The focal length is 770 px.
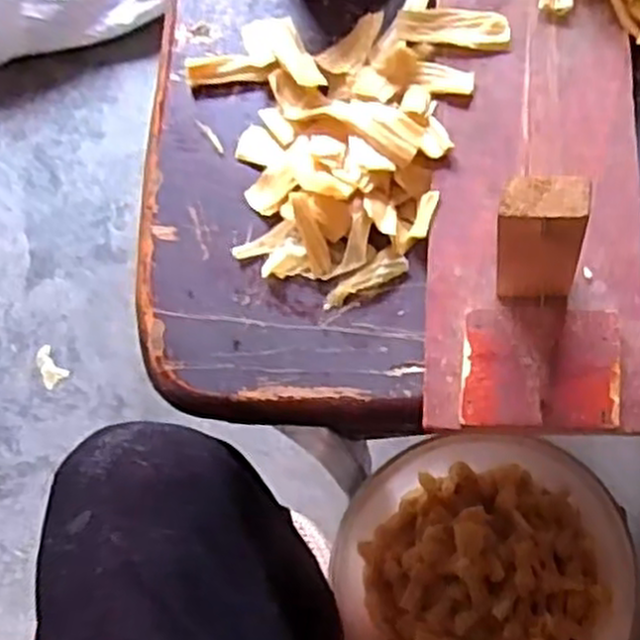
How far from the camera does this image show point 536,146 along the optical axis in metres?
0.438

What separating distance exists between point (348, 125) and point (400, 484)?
36.2 centimetres

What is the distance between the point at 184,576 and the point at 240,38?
13.22 inches

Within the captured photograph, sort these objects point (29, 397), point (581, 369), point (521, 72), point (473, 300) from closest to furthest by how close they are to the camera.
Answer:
point (581, 369), point (473, 300), point (521, 72), point (29, 397)

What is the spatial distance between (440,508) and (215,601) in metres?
0.341

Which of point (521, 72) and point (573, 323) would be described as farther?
point (521, 72)

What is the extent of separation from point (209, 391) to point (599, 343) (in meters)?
0.214

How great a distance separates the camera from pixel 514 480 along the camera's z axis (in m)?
0.664

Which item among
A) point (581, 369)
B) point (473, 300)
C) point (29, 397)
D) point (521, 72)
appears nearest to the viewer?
point (581, 369)

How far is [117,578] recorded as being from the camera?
0.364m

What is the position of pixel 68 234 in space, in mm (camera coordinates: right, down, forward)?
(-287, -95, 1021)

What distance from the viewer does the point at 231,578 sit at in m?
0.376

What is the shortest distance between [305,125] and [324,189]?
0.198 ft

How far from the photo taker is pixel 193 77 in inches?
20.37

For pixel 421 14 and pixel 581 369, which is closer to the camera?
pixel 581 369

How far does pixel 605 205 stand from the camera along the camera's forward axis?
0.417 metres

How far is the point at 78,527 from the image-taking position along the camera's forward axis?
0.383 metres

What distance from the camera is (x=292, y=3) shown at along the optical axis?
0.531m

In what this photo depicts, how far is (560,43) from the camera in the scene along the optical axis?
0.461m

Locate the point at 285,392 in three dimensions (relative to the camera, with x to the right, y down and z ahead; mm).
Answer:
(-16, 42, 434)

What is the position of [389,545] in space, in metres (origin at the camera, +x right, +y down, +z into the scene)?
(0.064, 0.202, 0.672)

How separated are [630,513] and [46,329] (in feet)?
2.286

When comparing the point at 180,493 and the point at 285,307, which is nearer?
the point at 180,493
